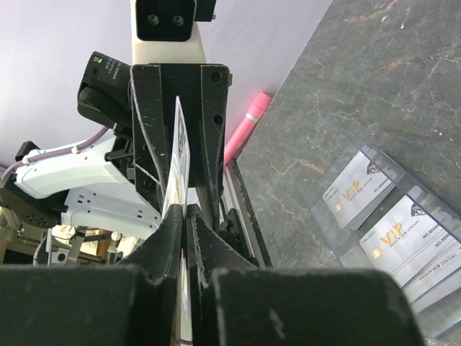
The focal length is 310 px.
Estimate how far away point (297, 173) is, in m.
0.528
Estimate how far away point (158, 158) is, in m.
0.207
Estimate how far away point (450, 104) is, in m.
0.318
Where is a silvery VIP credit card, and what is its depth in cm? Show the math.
Position in the image: (361, 187)
Edge pixels: (334, 216), (378, 167)
Size in pixels = √((378 − 334)² + (216 − 167)²) = 66 px
Actual size ≈ 7.7 cm
Distance = focal length × actual size / size in pixels = 310 × 7.7 / 66 = 36.2 cm
